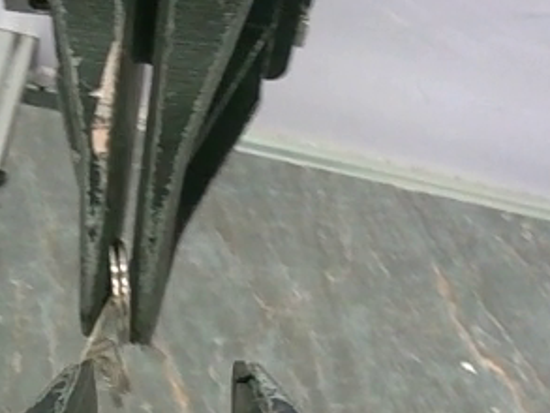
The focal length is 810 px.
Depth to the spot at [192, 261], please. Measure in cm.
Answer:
61.9
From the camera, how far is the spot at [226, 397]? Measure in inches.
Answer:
21.6
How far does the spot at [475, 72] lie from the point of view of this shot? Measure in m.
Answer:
0.767
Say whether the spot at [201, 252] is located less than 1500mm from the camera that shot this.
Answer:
yes
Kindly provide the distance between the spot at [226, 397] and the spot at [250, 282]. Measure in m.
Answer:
0.105
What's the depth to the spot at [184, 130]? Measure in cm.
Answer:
16.2
